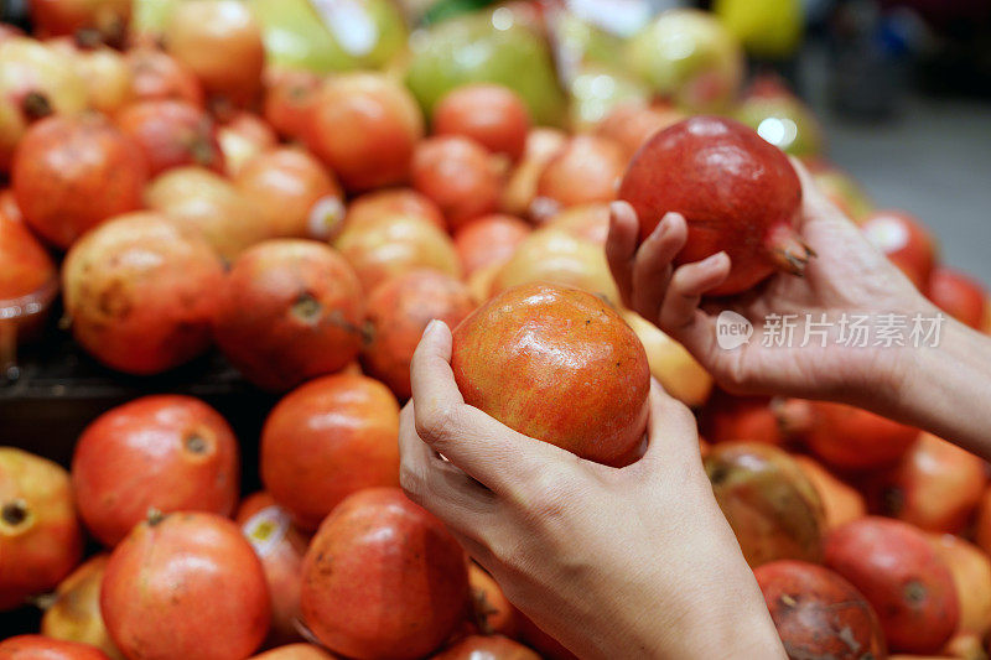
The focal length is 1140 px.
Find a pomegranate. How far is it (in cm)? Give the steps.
Pixel: (555, 370)
Edges: (466, 318), (644, 422)
Span in the image = √((644 - 466)² + (422 - 318)²) = 206 px
Real span ≈ 9.0 cm
Distance from the camera = focal length × real span / span in the image = 1140 × 9.0 / 206 = 49.8 cm
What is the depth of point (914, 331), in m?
0.65
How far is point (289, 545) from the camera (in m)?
0.67
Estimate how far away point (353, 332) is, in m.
0.70
